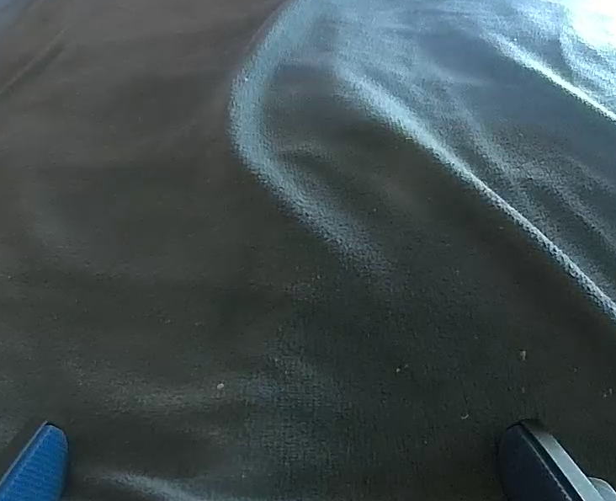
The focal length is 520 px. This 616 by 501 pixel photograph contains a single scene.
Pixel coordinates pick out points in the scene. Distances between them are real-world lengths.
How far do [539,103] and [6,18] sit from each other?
1.157ft

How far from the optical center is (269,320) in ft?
0.402

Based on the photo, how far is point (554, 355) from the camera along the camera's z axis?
0.110 metres

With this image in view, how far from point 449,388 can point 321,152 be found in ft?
0.284

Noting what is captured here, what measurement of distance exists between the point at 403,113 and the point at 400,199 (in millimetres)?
46

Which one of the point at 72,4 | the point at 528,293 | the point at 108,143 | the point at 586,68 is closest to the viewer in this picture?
the point at 528,293

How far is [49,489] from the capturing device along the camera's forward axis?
0.088m

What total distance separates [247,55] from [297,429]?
0.165m

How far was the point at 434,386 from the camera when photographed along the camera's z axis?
0.108 metres

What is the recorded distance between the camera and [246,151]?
166 mm

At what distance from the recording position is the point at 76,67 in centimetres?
23.3

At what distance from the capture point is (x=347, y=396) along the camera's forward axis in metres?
0.108

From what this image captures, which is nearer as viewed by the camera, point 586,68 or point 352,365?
point 352,365

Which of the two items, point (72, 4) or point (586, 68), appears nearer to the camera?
point (586, 68)

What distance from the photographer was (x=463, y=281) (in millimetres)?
126

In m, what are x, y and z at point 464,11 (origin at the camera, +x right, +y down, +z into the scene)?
(0.083, -0.125, 0.243)

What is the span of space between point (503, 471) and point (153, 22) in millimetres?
268

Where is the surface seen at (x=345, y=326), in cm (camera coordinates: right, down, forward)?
(0.9, 1.8, 12.0)

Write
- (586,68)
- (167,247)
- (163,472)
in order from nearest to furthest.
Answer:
(163,472), (167,247), (586,68)

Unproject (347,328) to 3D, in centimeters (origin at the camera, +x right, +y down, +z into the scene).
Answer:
(0.9, 1.8, 11.9)

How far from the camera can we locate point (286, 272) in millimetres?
132

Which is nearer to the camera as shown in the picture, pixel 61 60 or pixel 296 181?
pixel 296 181

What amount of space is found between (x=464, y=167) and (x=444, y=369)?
70 mm
